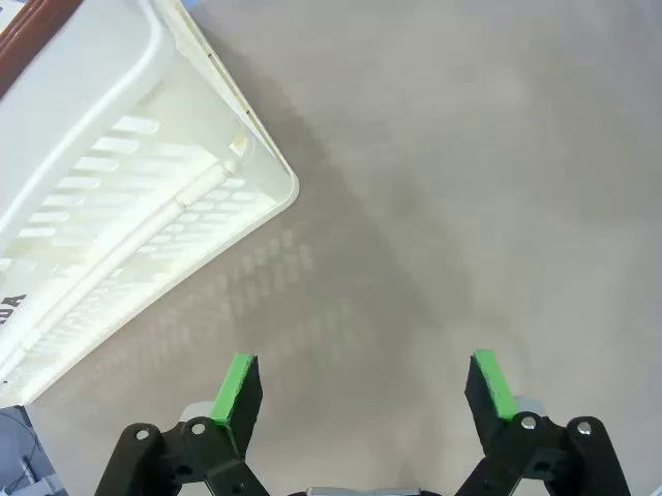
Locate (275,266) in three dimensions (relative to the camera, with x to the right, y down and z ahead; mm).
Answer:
(-36, 8, 249)

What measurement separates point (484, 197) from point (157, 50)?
0.673 feet

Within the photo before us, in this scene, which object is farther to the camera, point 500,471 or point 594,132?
point 594,132

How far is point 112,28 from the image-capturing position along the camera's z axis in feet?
0.234

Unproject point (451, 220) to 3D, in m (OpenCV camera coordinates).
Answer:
(0.077, -0.022, 0.230)

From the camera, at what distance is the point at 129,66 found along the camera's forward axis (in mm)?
84

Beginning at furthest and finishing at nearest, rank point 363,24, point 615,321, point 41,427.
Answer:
point 41,427, point 363,24, point 615,321

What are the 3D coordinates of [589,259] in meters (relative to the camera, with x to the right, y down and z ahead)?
(0.173, 0.003, 0.208)

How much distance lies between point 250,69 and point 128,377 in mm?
268

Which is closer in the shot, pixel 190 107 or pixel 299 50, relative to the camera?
pixel 190 107

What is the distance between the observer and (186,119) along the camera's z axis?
0.407 ft

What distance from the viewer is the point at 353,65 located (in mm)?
254

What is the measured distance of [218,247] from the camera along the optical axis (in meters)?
0.248

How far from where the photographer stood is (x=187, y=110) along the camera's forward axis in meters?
0.121

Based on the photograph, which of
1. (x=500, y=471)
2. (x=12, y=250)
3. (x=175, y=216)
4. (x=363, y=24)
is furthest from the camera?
(x=363, y=24)

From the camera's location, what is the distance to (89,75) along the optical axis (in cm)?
7.6

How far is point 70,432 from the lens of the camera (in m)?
0.275

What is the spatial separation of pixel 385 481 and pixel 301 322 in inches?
4.87

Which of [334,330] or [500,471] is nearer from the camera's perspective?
[500,471]

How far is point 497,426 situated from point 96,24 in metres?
0.152

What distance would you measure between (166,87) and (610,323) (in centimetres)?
27.9

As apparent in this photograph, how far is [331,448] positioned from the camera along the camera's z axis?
0.229m

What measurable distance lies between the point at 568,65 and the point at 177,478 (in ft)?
1.109
